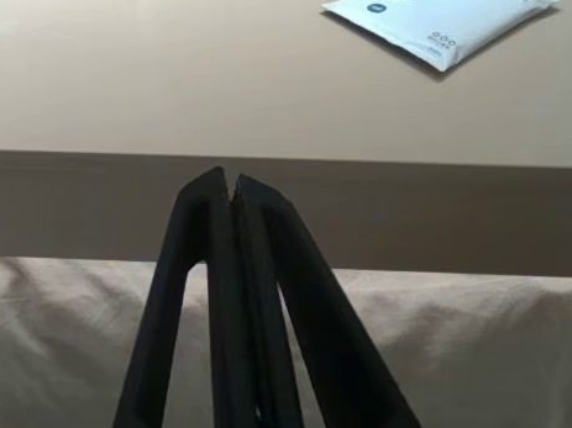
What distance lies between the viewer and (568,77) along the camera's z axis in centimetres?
51.0

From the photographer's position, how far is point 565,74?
0.512m

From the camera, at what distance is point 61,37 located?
0.510m

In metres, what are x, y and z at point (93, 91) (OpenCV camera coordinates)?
(-0.118, -0.075, 0.473)

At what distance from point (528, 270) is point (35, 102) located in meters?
0.320

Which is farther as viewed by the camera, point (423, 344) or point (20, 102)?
point (423, 344)

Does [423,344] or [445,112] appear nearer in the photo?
[445,112]

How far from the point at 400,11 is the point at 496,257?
0.558 ft

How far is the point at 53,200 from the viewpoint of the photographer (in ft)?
1.511

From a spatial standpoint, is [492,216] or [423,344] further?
[423,344]

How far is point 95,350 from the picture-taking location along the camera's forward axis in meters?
0.780

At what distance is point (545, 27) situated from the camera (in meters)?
0.546

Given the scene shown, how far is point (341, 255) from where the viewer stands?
501 mm

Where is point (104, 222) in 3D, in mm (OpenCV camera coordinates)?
(-112, 5, 476)

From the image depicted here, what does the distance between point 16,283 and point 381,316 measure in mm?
354

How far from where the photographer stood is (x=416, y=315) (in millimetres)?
768

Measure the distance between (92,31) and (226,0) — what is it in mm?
96

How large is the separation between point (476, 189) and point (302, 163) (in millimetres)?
98

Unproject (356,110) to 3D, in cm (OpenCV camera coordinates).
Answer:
(3.8, -6.1, 47.6)

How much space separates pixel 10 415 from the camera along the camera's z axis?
0.797 m

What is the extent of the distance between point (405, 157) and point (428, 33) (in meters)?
0.111
